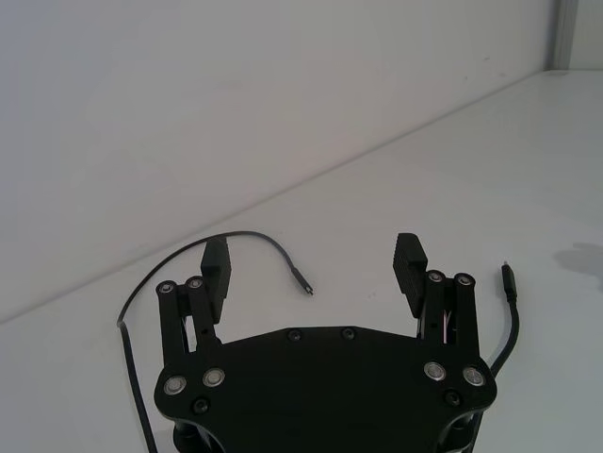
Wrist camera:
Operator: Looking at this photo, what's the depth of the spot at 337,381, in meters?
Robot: In this image, the depth of the spot at 337,381 is roughly 0.102m.
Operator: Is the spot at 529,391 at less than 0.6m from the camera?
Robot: Yes
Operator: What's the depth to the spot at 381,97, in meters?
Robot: The z-distance from the camera to the spot at 381,97 is 0.617m.
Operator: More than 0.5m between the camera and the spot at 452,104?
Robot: Yes
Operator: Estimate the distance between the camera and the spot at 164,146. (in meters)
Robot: The spot at 164,146 appears at a camera distance of 0.448m.
